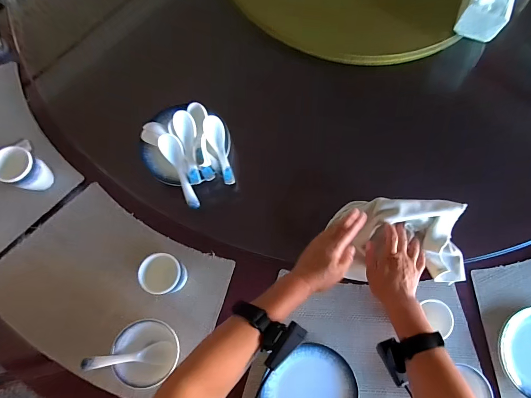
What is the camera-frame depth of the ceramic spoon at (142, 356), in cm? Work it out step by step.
Opposite edges: (83, 360), (175, 352)
True span across the view ≈ 16.2 cm
Span in pixels = √((175 − 83)² + (360 − 352)²) = 92 px
Focal length ≈ 310 px
Distance from the camera = focal length × true span ÷ span in pixels = 310 × 16.2 ÷ 92 = 54.6 cm
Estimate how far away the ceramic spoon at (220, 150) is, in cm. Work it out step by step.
Opposite edges: (208, 114), (234, 184)
True span across the view ≈ 14.9 cm
Span in pixels = √((234 − 208)² + (184 − 114)²) = 75 px
Distance from the camera = focal length × true span ÷ span in pixels = 310 × 14.9 ÷ 75 = 61.6 cm
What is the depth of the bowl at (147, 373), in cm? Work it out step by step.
Opposite edges: (145, 319), (145, 389)
True span across the view ≈ 12.6 cm
Span in pixels = 389 − 319 = 70 px
Distance from the camera = focal length × true span ÷ span in pixels = 310 × 12.6 ÷ 70 = 55.8 cm
